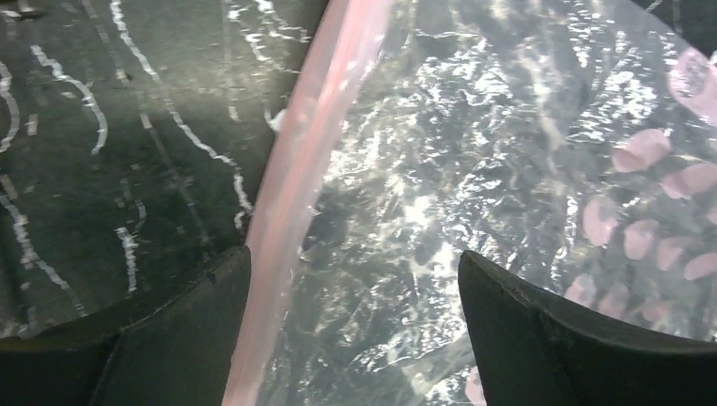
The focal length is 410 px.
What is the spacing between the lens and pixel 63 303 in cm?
15.7

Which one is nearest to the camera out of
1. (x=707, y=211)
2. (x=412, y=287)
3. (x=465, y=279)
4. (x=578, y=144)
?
(x=465, y=279)

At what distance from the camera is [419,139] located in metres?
0.203

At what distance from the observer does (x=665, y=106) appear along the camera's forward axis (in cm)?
26.7

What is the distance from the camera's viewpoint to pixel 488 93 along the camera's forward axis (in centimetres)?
21.3

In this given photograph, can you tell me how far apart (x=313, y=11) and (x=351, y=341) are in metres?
0.158

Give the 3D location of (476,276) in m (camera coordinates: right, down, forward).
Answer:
(0.037, 0.023, 0.127)

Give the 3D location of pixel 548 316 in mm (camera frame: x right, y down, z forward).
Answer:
(39, 24, 84)

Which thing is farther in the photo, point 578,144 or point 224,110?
point 578,144

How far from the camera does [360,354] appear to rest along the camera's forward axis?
0.694ft

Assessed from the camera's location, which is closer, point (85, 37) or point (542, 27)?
point (85, 37)

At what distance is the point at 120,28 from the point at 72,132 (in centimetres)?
4.2

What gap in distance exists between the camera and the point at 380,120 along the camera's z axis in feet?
0.635

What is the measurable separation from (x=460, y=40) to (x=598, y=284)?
18.9 cm

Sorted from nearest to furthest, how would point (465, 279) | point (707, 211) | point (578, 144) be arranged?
point (465, 279), point (578, 144), point (707, 211)

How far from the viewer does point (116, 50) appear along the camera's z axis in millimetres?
150

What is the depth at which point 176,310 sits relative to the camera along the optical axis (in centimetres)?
9.0

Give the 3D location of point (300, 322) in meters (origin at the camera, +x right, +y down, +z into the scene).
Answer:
(-0.028, 0.058, 0.196)

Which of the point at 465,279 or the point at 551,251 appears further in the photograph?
the point at 551,251

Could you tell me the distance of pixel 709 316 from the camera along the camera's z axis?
0.330 metres

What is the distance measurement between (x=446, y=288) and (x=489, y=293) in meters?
0.113

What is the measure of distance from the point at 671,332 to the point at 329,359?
28.4 centimetres

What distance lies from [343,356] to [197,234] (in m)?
0.096
